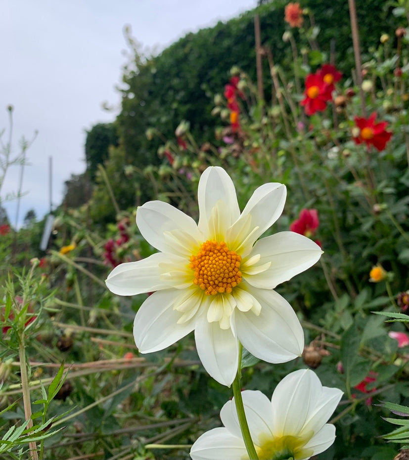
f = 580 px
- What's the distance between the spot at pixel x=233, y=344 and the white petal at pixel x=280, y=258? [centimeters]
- 4.4 centimeters
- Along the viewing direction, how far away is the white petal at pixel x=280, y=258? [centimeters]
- 26.1 centimeters
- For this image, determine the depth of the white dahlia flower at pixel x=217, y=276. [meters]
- 0.265 meters
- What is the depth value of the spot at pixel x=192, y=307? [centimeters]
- 26.4 centimeters
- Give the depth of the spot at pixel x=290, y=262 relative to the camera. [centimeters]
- 25.8 centimeters
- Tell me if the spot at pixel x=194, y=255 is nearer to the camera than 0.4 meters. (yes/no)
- yes
